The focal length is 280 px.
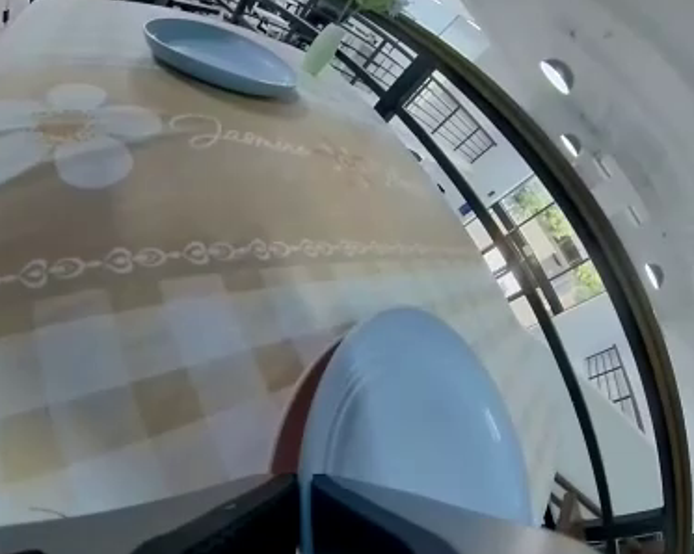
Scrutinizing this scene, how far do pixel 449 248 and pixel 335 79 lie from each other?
1.974 feet

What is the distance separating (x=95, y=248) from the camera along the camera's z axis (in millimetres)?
135

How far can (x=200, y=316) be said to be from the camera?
0.156 metres

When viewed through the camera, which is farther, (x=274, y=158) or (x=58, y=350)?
(x=274, y=158)

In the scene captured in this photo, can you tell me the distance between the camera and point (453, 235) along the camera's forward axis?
21.61 inches

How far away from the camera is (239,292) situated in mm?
183

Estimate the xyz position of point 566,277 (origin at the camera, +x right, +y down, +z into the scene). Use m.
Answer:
(4.596, -0.163, 5.303)

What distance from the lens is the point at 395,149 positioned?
2.071ft

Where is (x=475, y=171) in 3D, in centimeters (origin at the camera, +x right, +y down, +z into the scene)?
(297.5, -249.5, 640.4)

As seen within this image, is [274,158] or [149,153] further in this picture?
[274,158]

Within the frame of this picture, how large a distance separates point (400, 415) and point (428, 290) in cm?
22.3

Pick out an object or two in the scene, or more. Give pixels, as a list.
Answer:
- reddish-pink plate (289,421)

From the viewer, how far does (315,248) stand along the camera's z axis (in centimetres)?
26.1

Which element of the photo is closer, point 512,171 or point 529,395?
point 529,395

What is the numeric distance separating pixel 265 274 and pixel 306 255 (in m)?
0.050

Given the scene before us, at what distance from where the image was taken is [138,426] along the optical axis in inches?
3.97

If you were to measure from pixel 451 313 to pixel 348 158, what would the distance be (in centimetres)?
27.2

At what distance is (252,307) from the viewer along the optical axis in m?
0.183
